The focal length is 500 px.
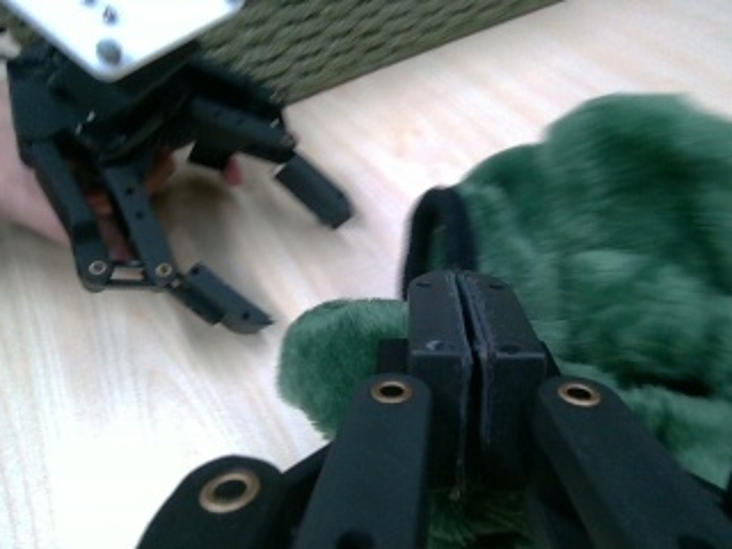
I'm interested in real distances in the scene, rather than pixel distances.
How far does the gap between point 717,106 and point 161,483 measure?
36.4 centimetres

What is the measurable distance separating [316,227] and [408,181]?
58mm

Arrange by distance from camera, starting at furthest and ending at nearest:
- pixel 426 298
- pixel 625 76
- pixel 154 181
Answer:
1. pixel 625 76
2. pixel 154 181
3. pixel 426 298

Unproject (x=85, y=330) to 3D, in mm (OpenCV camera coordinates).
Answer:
(-133, 27, 249)

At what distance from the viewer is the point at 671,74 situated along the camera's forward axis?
31.6 cm

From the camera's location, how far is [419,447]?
0.192 feet

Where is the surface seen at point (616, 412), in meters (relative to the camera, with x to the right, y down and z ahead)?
(0.033, 0.018, 0.063)

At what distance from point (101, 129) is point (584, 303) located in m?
0.19

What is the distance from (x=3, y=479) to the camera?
209 millimetres

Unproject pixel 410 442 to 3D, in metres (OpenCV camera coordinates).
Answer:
(0.005, 0.020, 0.060)

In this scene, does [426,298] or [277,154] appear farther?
[277,154]

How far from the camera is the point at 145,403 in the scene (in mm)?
220

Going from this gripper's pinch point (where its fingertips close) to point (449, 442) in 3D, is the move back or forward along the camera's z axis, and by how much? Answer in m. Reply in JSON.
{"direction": "back", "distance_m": 0.033}

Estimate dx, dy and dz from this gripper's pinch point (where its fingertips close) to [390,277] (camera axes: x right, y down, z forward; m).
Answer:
(-0.006, -0.005, 0.131)

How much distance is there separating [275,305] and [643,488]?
20.6 centimetres

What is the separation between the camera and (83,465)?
0.681ft

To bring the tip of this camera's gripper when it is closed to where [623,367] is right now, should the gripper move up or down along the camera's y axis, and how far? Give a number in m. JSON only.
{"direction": "down", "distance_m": 0.023}

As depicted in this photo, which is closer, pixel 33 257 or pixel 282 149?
pixel 282 149

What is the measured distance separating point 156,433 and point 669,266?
203mm

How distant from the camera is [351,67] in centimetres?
34.3

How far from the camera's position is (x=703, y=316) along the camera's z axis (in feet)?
0.42

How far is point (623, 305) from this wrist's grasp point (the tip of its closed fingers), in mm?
71

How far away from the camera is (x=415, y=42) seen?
0.35 metres

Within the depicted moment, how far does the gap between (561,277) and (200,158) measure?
18.9 centimetres

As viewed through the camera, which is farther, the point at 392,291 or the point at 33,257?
the point at 33,257

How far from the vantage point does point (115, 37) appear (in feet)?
0.53

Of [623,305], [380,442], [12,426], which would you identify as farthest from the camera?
[12,426]
